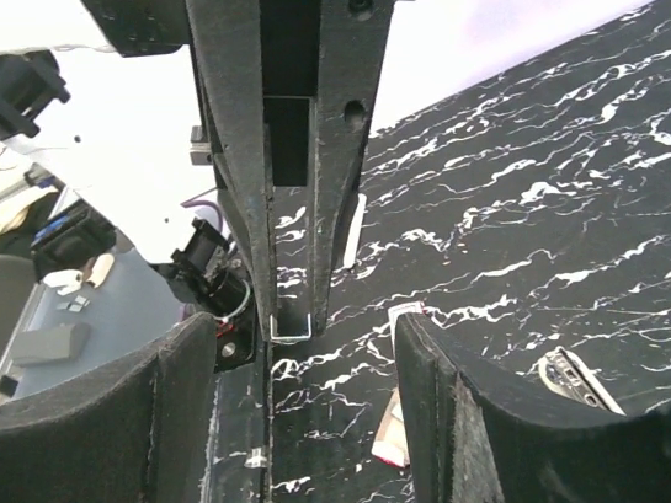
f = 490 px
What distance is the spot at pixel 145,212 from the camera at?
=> about 511 mm
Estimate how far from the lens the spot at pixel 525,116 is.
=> about 643 mm
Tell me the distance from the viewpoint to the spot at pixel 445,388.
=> about 90 mm
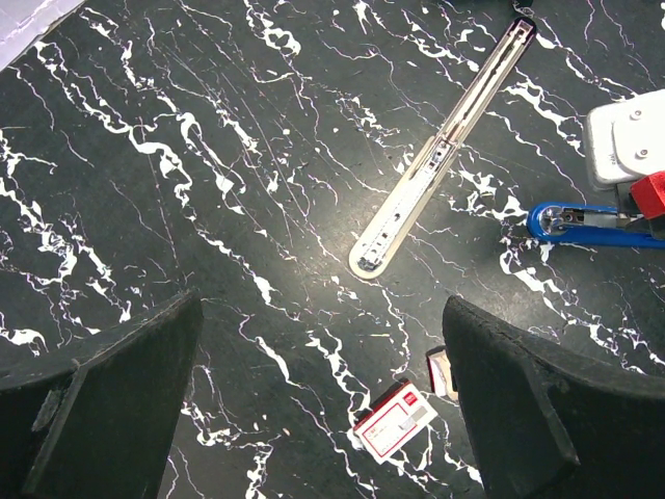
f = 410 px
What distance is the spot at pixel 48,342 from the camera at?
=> about 391 mm
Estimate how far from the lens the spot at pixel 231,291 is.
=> about 390 mm
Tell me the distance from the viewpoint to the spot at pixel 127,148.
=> about 409 mm
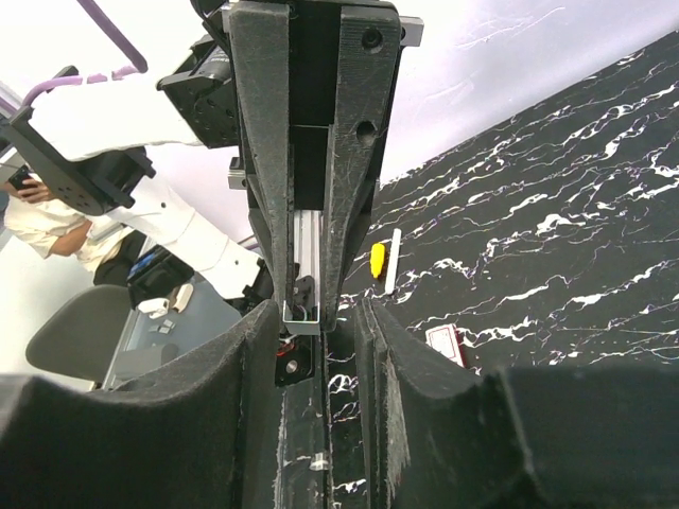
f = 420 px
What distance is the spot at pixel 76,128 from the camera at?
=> about 362 mm
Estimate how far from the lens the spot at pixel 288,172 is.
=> about 164 mm
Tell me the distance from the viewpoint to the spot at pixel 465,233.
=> about 616 mm
